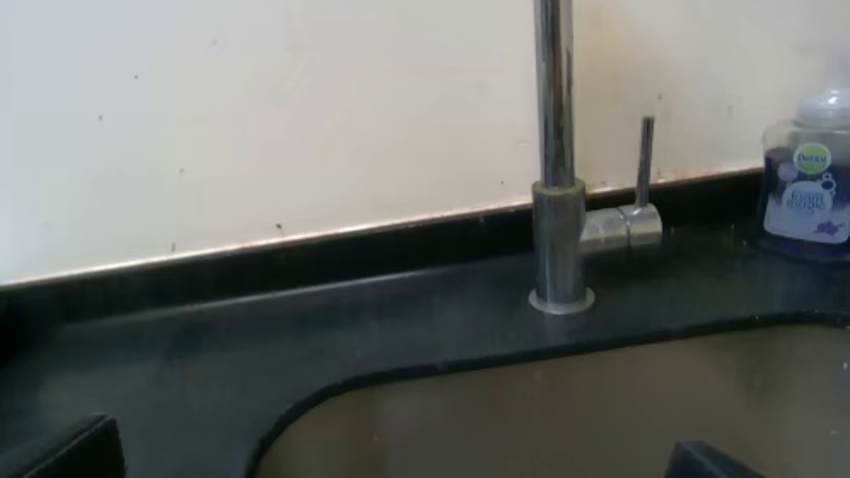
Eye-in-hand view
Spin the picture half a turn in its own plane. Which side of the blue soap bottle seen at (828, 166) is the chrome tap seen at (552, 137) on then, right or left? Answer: Right
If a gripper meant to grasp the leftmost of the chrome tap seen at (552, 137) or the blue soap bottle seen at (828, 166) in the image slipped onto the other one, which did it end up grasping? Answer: The blue soap bottle
